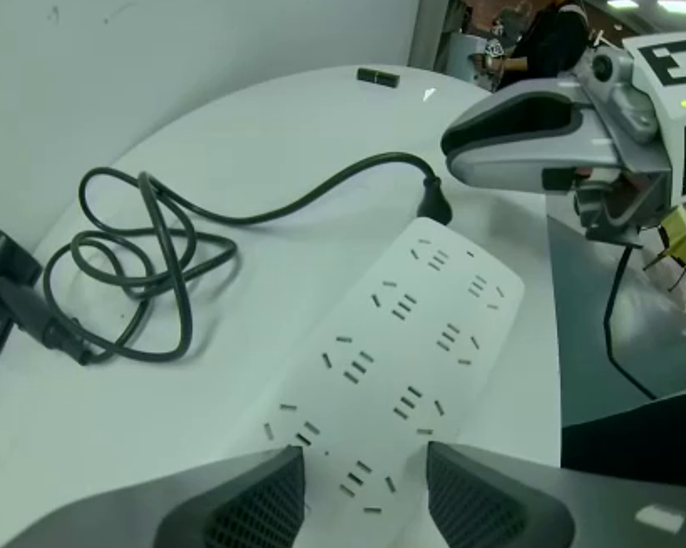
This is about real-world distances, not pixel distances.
The vector from the spot at x=455, y=507 to the spot at x=514, y=401 has a length of 4 in.
The spot at x=420, y=109 and the spot at x=240, y=443 differ in depth, and the closer of them is the spot at x=240, y=443.
The nearer to the camera, of the spot at x=539, y=406 and the spot at x=455, y=507, is the spot at x=455, y=507.
In camera coordinates, the spot at x=368, y=423 has a depth of 4 in.
Comparing the spot at x=514, y=401 with the spot at x=278, y=152, the nearer to the camera is the spot at x=514, y=401.
